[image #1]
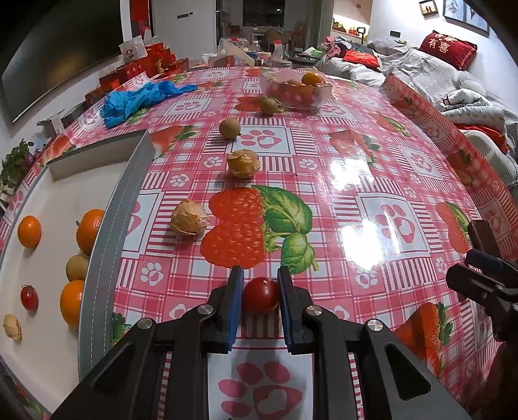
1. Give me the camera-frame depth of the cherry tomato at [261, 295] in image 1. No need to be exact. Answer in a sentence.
Looking through the camera, the cherry tomato at [261, 295] in image 1 is about 11 centimetres away.
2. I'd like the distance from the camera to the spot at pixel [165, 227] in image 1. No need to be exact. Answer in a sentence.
The spot at pixel [165, 227] in image 1 sits 15 centimetres from the camera.
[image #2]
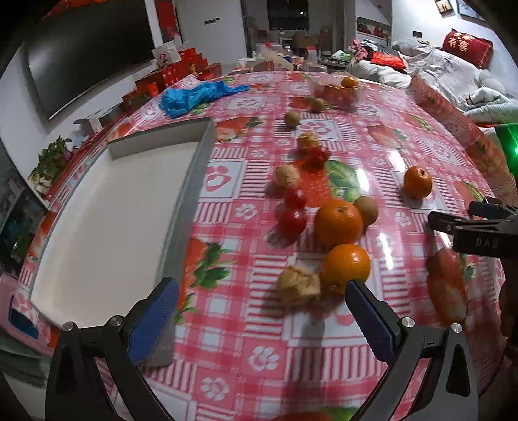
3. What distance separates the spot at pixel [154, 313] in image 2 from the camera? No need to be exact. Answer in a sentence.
The estimated depth of the spot at pixel [154, 313] in image 2 from the camera is 8 centimetres.
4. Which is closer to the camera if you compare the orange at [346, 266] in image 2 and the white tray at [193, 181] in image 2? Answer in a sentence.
Weighing the orange at [346, 266] in image 2 against the white tray at [193, 181] in image 2 for camera distance, the nearer is the orange.
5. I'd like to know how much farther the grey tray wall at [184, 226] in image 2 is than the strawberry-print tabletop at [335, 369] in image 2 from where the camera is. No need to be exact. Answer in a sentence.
The front-to-back separation from the strawberry-print tabletop at [335, 369] in image 2 back to the grey tray wall at [184, 226] in image 2 is 6 centimetres.
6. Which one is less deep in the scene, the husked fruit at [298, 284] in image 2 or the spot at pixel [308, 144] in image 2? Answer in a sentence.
Between the husked fruit at [298, 284] in image 2 and the spot at pixel [308, 144] in image 2, the lens is nearest to the husked fruit at [298, 284] in image 2.
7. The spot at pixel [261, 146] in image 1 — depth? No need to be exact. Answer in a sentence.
The spot at pixel [261, 146] in image 1 has a depth from the camera of 21 centimetres.
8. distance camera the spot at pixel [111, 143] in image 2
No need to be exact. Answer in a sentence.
Looking through the camera, the spot at pixel [111, 143] in image 2 is about 26 centimetres away.
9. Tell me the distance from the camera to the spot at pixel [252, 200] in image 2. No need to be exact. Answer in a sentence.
The spot at pixel [252, 200] in image 2 lies at roughly 19 centimetres from the camera.
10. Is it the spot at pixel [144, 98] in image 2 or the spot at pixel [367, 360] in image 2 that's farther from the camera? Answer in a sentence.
Comparing the spot at pixel [144, 98] in image 2 with the spot at pixel [367, 360] in image 2, the object at greater depth is the spot at pixel [144, 98] in image 2.
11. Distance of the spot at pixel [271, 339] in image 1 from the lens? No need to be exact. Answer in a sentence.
In camera coordinates, the spot at pixel [271, 339] in image 1 has a depth of 11 centimetres.
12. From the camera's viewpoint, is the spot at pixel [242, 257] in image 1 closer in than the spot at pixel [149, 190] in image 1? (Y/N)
Y.
